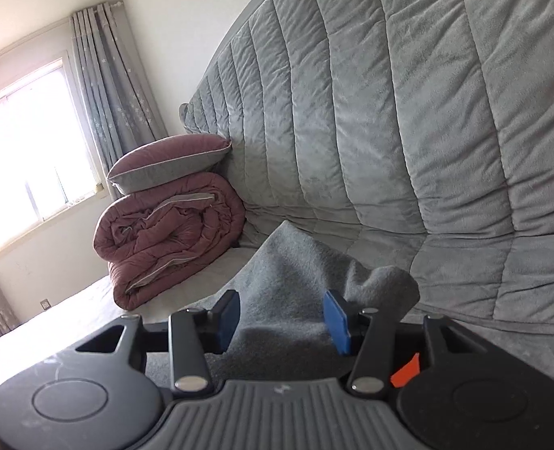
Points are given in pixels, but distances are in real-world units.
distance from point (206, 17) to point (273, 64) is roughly 634 millimeters
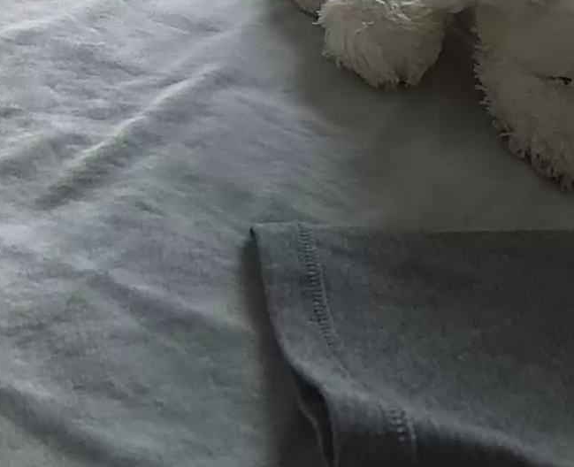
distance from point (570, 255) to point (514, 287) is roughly 38 millimeters
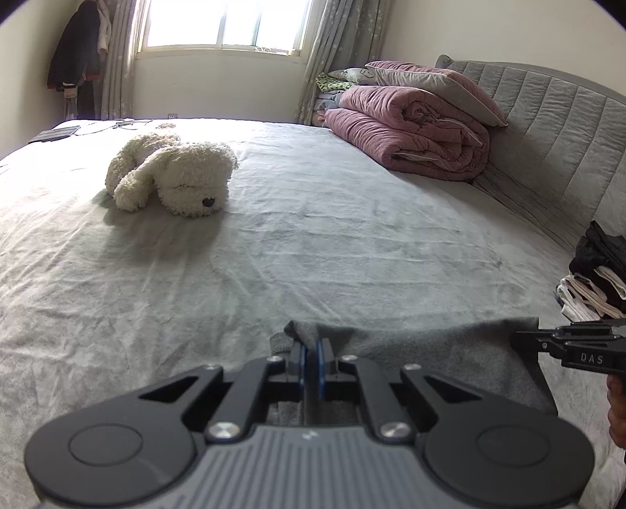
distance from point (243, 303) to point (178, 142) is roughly 346 millimeters
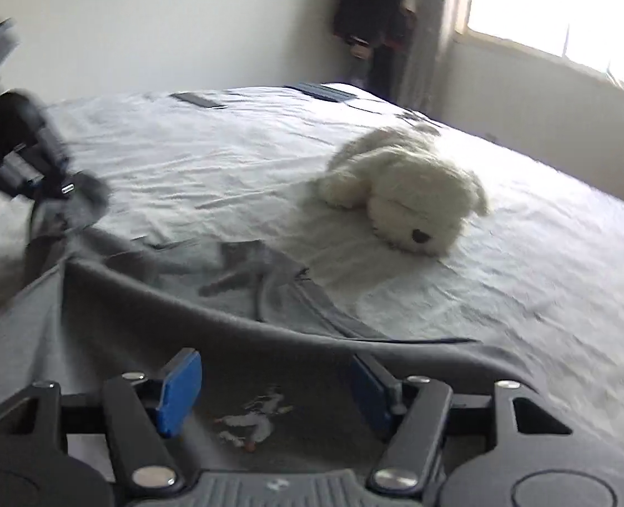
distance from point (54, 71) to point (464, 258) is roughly 1641 millimeters
